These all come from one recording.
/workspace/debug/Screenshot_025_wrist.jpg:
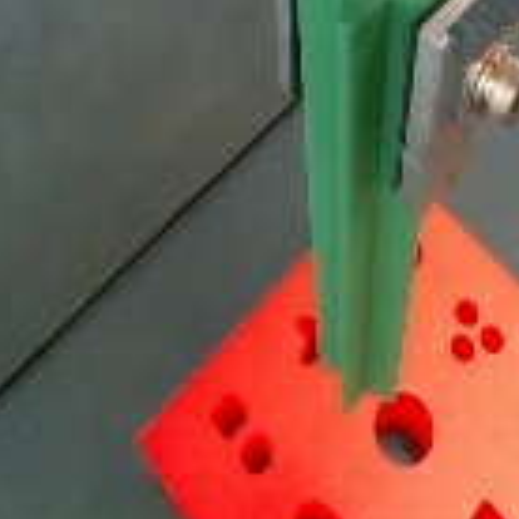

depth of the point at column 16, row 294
42.7 cm
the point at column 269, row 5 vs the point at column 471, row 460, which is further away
The point at column 269, row 5
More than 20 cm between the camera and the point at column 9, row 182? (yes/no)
Yes
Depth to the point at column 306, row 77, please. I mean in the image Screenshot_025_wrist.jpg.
14.0 cm
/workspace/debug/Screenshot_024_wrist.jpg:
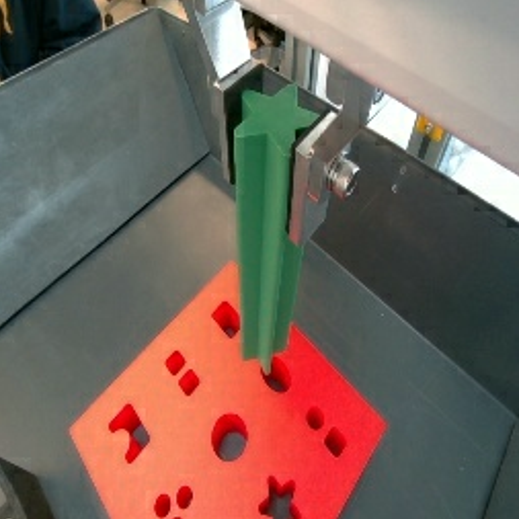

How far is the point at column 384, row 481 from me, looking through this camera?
34.3 cm
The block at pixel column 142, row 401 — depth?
33.2 cm
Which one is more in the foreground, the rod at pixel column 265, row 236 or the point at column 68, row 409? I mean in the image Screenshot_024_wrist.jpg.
The rod at pixel column 265, row 236
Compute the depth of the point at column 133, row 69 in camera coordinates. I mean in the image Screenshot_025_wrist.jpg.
44.4 cm
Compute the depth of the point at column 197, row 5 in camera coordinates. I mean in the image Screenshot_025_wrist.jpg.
46.1 cm
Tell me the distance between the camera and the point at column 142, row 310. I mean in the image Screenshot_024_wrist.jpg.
44.0 cm
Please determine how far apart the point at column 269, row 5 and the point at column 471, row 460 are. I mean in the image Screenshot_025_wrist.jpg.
31.4 cm
